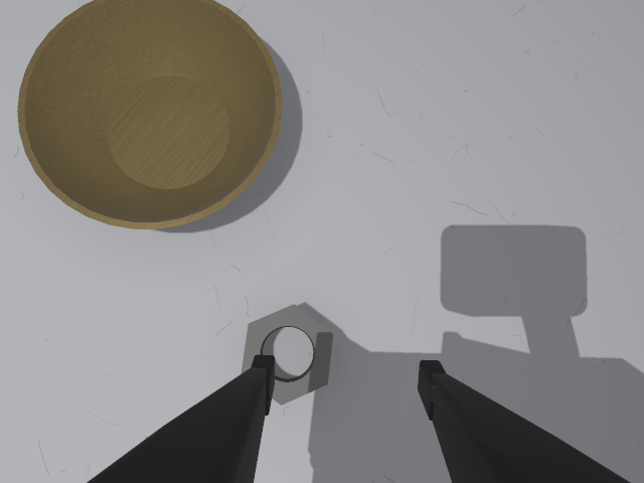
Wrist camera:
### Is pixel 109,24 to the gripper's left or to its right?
left

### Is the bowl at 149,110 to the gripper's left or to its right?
left

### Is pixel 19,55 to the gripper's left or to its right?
left

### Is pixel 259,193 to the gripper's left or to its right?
left

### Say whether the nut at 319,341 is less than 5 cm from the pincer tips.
no

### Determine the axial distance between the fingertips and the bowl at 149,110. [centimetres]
12.7 cm

